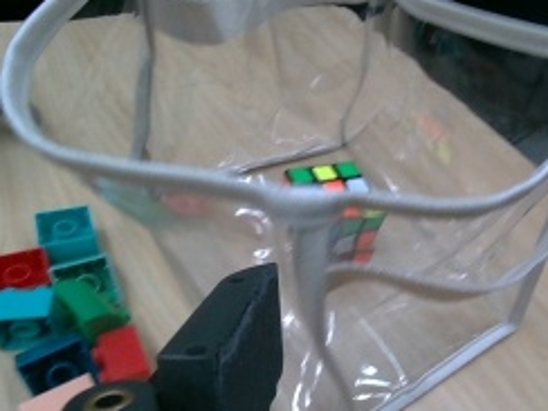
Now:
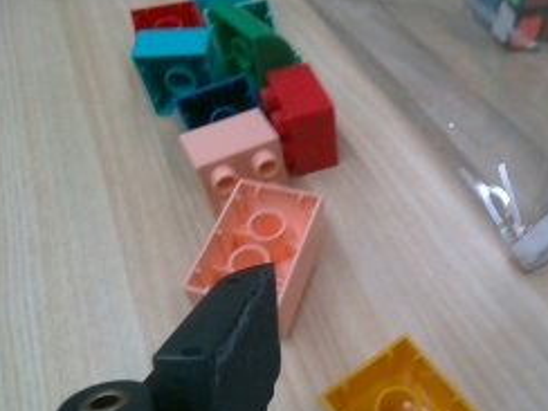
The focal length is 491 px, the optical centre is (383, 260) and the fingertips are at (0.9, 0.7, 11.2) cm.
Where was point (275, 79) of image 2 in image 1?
[104, 342]
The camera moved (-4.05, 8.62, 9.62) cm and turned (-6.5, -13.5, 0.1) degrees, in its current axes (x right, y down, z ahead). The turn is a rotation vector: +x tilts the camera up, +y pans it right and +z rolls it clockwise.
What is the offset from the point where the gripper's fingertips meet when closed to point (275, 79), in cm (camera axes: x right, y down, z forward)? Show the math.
Same point in image 1: (104, 342)
Lens distortion: small
Corrected for the turn = (104, 342) rotated by (6.5, 13.5, -0.1) degrees = (244, 281)
Shift in y = 281 - 79 = 202 px
Pixels from centre = 281 - 260 = 21 px
Depth = (focal length · move down - pixels from centre · move ahead) / shift = (491 · 8.62 - 21 · 9.62) / 202 = (4232.42 - 202.02) / 202 = 4030.4 / 202 = 20.0 cm
Right of the camera = (x - centre x) · depth / focal length = (275 - 383) · 20.0 / 491 = -4.4 cm
Down from the camera = (y - centre y) · depth / focal length = (79 - 260) · 20.0 / 491 = -7.4 cm
From the fingertips = (right, down, depth) - fingertips = (-4.4, -7.4, 20.0) - (0.9, 0.7, 11.2) = (-5.3, -8.1, 8.8) cm
Between the fingers? no
